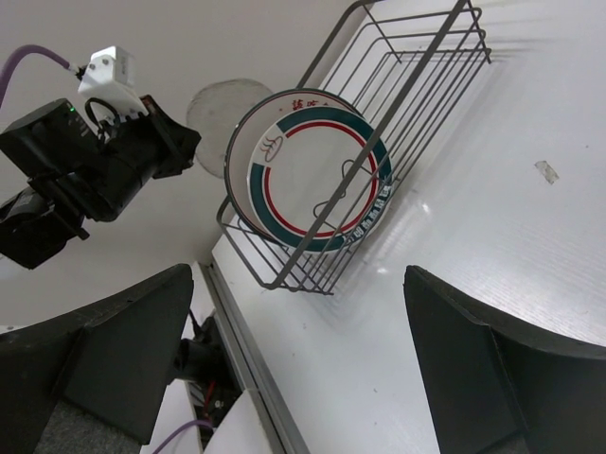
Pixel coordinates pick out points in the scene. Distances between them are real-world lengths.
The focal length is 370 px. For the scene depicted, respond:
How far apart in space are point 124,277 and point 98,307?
782mm

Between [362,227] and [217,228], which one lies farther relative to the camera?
[217,228]

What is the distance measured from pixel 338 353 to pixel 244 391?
17.2 centimetres

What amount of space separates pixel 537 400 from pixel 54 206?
0.420 m

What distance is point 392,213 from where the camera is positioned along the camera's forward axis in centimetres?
47.6

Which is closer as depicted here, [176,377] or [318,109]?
[318,109]

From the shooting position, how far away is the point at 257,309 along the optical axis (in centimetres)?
60.8

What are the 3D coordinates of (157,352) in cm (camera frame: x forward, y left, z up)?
(11.5, 4.8, -4.0)

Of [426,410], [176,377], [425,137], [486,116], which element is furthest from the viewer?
[176,377]

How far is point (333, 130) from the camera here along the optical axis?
44.7 cm

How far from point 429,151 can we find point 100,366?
17.97 inches

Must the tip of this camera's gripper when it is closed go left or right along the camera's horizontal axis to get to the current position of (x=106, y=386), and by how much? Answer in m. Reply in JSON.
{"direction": "left", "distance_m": 0.042}

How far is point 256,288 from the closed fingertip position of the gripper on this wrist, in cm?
50.3

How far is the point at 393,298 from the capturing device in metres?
0.419

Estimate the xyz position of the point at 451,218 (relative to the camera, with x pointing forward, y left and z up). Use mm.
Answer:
(409, -154, 7)

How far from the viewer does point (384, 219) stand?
48.1 centimetres

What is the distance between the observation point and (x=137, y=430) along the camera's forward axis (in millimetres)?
102

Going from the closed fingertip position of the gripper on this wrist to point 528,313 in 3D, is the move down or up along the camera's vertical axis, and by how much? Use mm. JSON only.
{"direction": "down", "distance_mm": 56}

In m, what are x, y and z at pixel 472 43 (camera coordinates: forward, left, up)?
(0.503, -0.220, 0.248)

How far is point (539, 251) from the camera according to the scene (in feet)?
1.067

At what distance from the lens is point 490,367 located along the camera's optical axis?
0.076m

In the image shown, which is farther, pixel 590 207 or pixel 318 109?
pixel 318 109

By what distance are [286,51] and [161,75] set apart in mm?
251

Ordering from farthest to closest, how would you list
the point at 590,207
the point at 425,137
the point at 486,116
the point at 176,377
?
the point at 176,377, the point at 425,137, the point at 486,116, the point at 590,207

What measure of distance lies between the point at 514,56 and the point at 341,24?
266 millimetres

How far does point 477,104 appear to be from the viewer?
0.450 m

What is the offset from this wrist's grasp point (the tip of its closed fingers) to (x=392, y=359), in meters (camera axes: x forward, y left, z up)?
(0.237, -0.090, -0.122)
